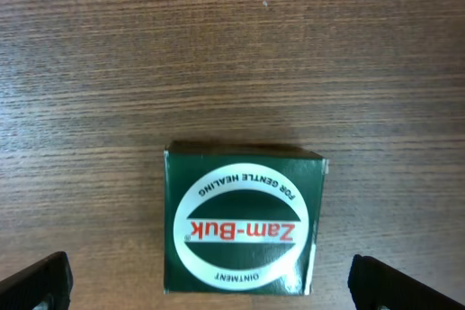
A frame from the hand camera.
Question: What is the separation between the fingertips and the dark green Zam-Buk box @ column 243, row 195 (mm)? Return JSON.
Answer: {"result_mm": 33}

